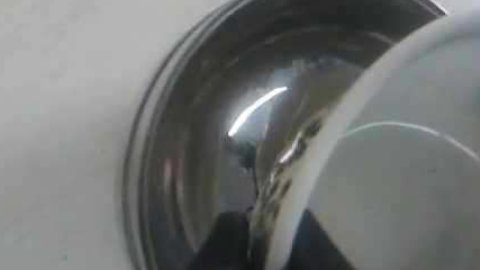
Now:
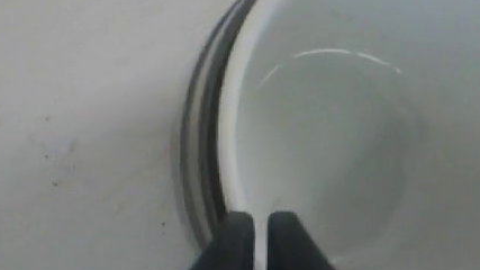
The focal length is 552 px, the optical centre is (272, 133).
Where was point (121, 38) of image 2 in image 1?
[30, 63]
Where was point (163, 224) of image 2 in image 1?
[67, 257]
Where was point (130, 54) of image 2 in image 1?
[40, 79]
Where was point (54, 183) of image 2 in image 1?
out of view
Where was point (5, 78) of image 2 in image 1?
out of view
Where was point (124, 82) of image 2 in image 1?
[31, 109]
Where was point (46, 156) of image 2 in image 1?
out of view
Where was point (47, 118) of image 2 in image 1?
out of view
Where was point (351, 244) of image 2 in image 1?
out of view
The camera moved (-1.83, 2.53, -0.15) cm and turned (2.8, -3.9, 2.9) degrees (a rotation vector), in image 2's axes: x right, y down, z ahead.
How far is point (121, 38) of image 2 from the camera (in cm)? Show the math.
Same point in image 1: (30, 63)
Lens distortion: small
Corrected for the turn = (30, 63) rotated by (-2.8, 3.9, -2.9) degrees = (72, 103)
Shift in y = 103 - 38 = 65 px
Pixels from centre = 103 - 133 = -30 px
Depth = (focal length × move down - pixels from centre × move ahead) / shift = (552 × 2.53 - (-30) × (-0.15)) / 65 = (1396.56 - 4.5) / 65 = 1392.06 / 65 = 21.4 cm
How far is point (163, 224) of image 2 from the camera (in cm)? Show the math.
Same point in image 1: (67, 257)
Lens distortion: small
Corrected for the turn = (67, 257) rotated by (-2.8, 3.9, -2.9) degrees = (114, 292)
Shift in y = 292 - 224 = 68 px
Pixels from centre = 292 - 133 = 159 px
Depth = (focal length × move down - pixels from centre × move ahead) / shift = (552 × 2.53 - 159 × (-0.15)) / 68 = (1396.56 - (-23.85)) / 68 = 1420.41 / 68 = 20.9 cm
